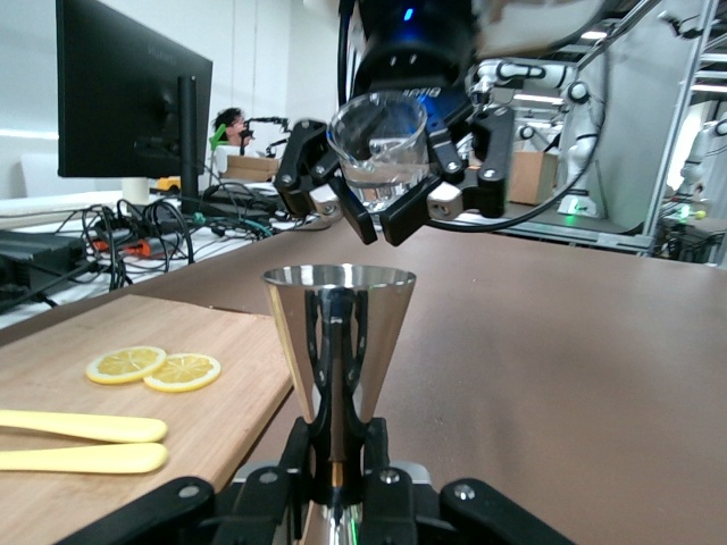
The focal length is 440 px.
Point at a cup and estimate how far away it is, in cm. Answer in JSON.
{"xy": [377, 136], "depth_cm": 24.1}
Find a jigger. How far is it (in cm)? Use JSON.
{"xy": [339, 312], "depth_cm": 10.9}
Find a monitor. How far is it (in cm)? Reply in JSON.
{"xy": [134, 87], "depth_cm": 91.7}
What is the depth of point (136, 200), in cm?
122.8
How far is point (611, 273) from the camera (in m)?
1.038
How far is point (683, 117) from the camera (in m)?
1.794
